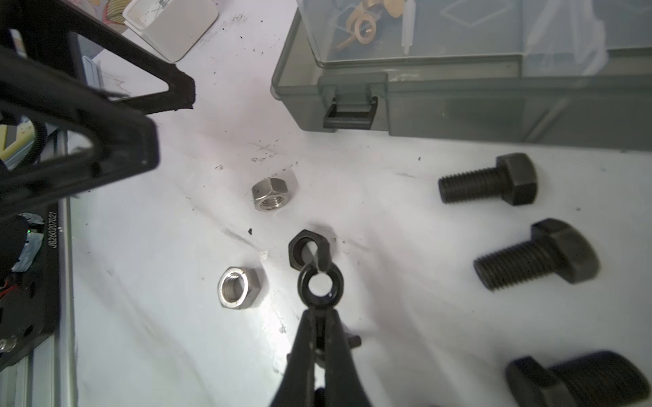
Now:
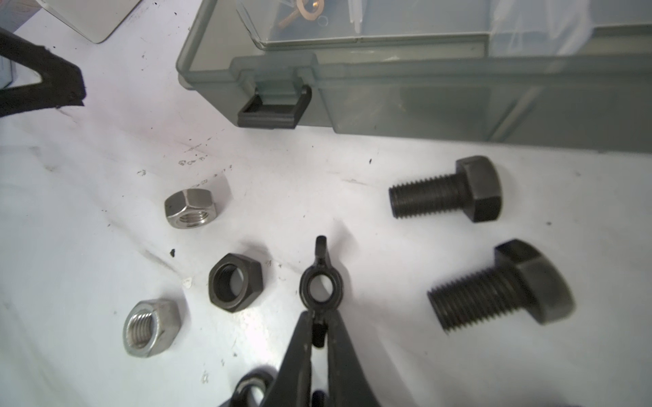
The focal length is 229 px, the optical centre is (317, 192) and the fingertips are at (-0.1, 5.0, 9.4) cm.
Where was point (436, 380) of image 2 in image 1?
[482, 333]
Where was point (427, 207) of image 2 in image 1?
[473, 194]
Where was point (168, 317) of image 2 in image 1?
[252, 280]
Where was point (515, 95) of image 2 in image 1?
[547, 105]
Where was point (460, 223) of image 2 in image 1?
[500, 207]
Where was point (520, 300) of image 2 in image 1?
[554, 264]
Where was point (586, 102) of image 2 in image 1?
[607, 109]
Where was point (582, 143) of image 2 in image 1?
[606, 143]
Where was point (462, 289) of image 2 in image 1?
[505, 256]
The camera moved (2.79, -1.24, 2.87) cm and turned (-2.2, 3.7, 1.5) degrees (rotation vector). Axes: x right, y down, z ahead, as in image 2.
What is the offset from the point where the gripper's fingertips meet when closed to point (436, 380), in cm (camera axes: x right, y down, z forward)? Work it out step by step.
In image 1: (482, 333)
Lens distortion: small
With the camera's turn undone = (482, 333) rotated by (2.2, -3.7, -1.5) degrees = (461, 312)
Parallax in y = 312 - 380 = -68 px
Pixels from centre = 312 - 192 = 120 px
Depth = (focal length * move down - pixels from centre * move ahead) / parallax = (229 * (-1.24) - 120 * 2.87) / (-68) = (-283.96 - 344.4) / (-68) = -628.36 / (-68) = 9.2 cm
Right of the camera ~ 4.8 cm
Down from the camera ~ 7.1 cm
Offset = (right, down, depth) - fingertips = (4.8, 7.1, 9.2) - (-0.1, 5.0, 9.4) = (4.9, 2.1, -0.2) cm
Would closing now pinch that exact spot? maybe
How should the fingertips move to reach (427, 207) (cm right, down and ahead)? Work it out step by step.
In image 1: (473, 194)
Lens distortion: small
With the camera's turn undone = (473, 194) rotated by (2.2, -3.7, -1.5) degrees = (452, 182)
Parallax in x = 452 - 427 = 25 px
Pixels from centre = 452 - 317 = 135 px
Depth = (focal length * move right - pixels from centre * move ahead) / parallax = (229 * 2.79 - 135 * 2.87) / 25 = (638.91 - 387.45) / 25 = 251.46 / 25 = 10.1 cm
Right of the camera = (x - centre x) * depth / focal length = (427 - 317) * 10.1 / 229 = 4.9 cm
Down from the camera = (y - centre y) * depth / focal length = (207 - 192) * 10.1 / 229 = 0.7 cm
Offset = (right, down, depth) - fingertips = (4.9, 0.7, 10.1) - (-0.1, 5.0, 9.4) = (5.0, -4.3, 0.7) cm
Would closing now pinch that exact spot? no
